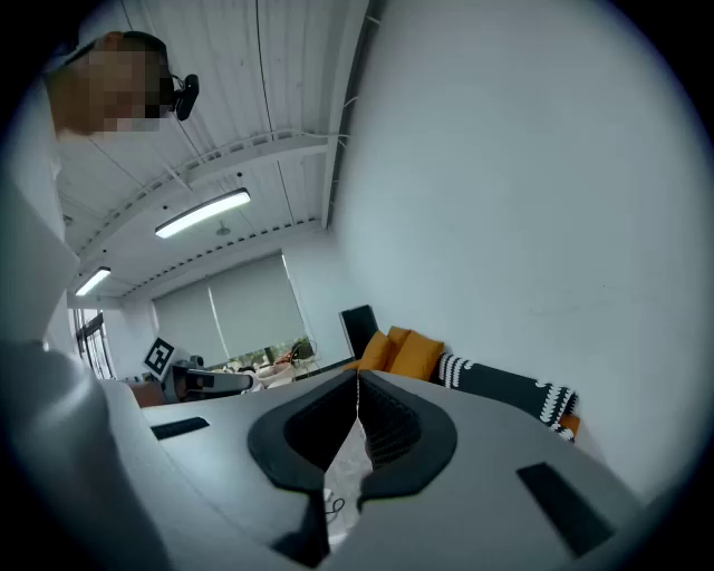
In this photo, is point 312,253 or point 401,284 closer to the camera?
point 401,284

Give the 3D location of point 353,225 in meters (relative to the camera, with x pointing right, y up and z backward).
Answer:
(-0.054, 0.800, -2.007)

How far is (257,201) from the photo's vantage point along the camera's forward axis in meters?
1.995

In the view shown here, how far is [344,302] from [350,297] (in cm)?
16.0

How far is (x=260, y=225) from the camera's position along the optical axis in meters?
2.626

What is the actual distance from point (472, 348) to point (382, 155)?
1369 mm

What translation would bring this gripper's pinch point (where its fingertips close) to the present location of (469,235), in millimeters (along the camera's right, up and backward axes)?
(495, 293, -536)

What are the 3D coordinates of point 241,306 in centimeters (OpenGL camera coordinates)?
(-223.4, -29.9, -288.7)

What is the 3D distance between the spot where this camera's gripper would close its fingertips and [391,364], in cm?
136.6

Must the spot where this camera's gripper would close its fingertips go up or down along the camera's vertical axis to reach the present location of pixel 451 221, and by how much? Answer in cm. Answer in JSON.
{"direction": "up", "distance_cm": 38.2}

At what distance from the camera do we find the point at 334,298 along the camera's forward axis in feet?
10.071

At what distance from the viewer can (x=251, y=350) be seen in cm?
285.1

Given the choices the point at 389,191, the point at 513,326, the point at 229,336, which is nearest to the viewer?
the point at 513,326

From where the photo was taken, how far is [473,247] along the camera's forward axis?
638mm

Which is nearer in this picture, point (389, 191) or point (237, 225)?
point (389, 191)

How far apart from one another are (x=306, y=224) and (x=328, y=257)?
0.787 meters

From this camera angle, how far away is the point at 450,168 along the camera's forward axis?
60.2 cm

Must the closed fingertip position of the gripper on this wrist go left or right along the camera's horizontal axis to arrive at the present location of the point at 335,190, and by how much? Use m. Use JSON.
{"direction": "left", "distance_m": 0.315}

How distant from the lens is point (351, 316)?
7.374 feet

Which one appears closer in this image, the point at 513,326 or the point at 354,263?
the point at 513,326

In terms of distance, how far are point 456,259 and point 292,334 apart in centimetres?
302.3

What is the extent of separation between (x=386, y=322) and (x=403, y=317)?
454 millimetres

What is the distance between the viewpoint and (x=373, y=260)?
1.739 metres

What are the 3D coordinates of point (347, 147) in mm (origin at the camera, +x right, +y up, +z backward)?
(-103, 1490, -1454)

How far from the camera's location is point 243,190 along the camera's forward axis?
4.411 ft

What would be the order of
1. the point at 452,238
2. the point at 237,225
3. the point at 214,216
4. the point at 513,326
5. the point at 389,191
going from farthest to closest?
the point at 237,225 → the point at 214,216 → the point at 389,191 → the point at 452,238 → the point at 513,326

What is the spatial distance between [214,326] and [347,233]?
122.18 inches
